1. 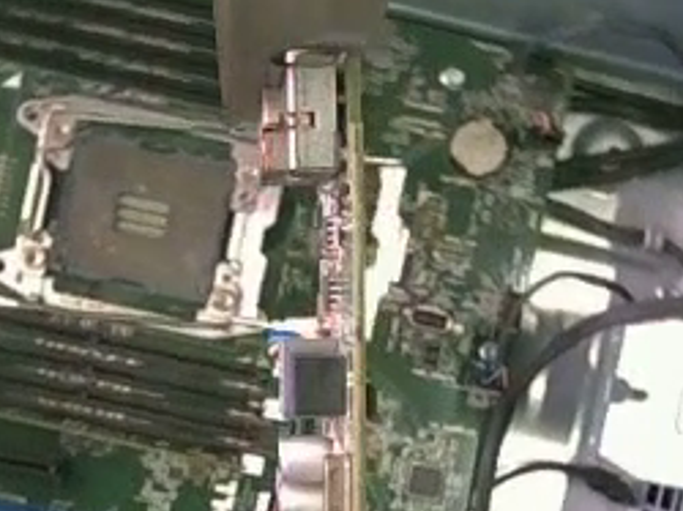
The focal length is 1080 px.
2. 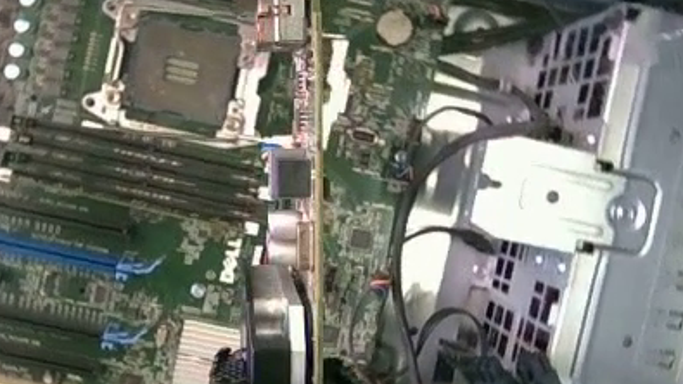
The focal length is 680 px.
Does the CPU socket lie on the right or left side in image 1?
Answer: Left.
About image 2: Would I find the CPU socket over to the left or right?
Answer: Left.
